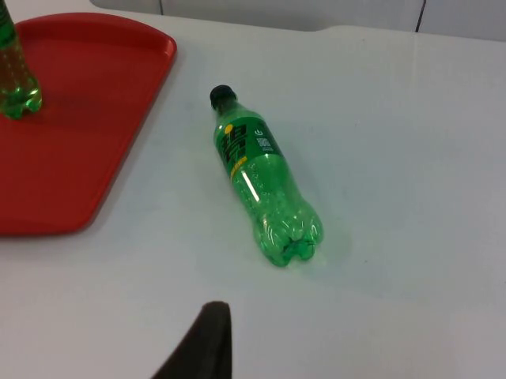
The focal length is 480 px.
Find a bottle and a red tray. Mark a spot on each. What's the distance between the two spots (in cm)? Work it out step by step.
Bottle: pixel (287, 225), depth ≈ 43.8 cm
Red tray: pixel (100, 66), depth ≈ 66.4 cm
Gap in the image plane ≈ 31.6 cm
Depth gap = 66.4 − 43.8 = 22.6 cm
Straight-line distance = √(gap in the image plane² + depth gap²) = √(31.6² + 22.6²) = 38.8 cm
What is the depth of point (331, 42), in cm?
70.4
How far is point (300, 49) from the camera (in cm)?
69.3
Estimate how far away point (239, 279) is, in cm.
44.8
